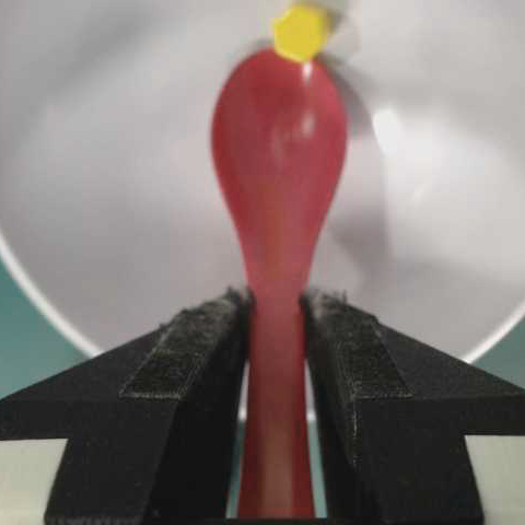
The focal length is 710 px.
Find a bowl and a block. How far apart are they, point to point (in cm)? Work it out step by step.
Bowl: pixel (85, 186), depth ≈ 19.9 cm
Block: pixel (300, 33), depth ≈ 18.7 cm
Offset in the image plane ≈ 7.1 cm
Depth offset = 19.9 - 18.7 = 1.2 cm
Straight-line distance = √(offset in the image plane² + depth offset²) = √(7.1² + 1.2²) = 7.2 cm
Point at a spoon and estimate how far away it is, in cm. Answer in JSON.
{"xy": [279, 131], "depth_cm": 17.4}
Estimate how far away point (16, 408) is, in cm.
8.3
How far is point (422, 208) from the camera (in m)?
0.196
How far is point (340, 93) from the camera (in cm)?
20.1
